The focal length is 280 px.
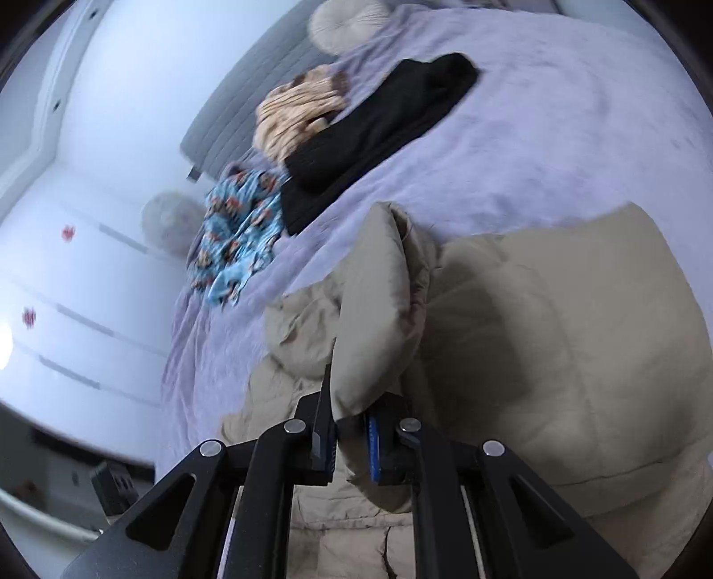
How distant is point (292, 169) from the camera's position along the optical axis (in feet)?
1.56

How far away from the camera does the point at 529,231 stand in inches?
7.29

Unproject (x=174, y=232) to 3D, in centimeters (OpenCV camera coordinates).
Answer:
(-130.3, -51.7, 167.5)

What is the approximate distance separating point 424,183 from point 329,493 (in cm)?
37.4

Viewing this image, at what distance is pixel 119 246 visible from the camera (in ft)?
4.91

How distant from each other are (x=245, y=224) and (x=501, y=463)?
0.77 meters

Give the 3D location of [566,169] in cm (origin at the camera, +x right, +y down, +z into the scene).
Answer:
(21.3, -12.9, 17.9)

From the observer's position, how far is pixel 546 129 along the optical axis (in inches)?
8.07

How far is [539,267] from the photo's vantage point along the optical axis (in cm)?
16.1

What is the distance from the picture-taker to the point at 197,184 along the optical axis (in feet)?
5.59

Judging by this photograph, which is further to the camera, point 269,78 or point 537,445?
point 269,78

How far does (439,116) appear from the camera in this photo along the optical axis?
0.35 meters

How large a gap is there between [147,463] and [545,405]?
1.90 metres

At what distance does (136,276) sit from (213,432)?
1734 millimetres

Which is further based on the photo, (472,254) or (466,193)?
(466,193)

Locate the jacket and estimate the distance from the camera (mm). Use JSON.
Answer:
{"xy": [556, 339], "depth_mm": 131}

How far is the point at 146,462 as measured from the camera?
109.1 centimetres

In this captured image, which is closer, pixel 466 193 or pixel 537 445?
pixel 537 445
